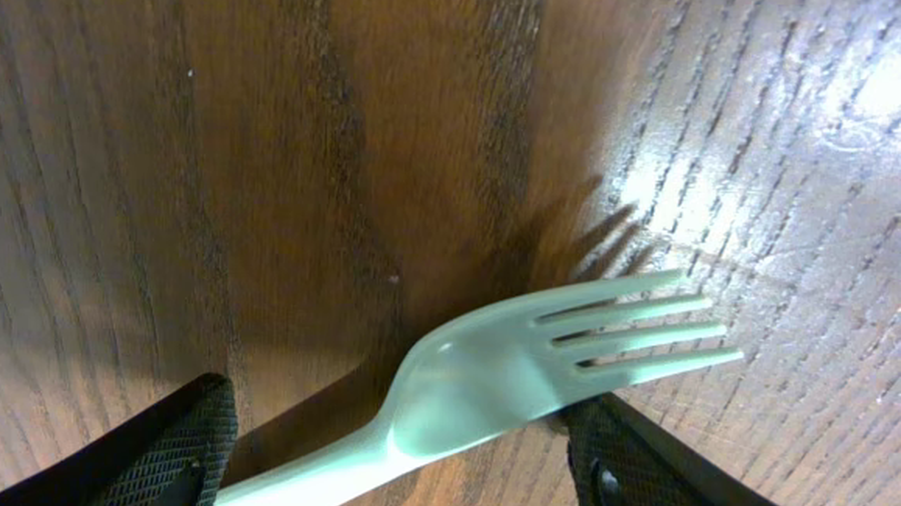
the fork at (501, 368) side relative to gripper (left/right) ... Right.
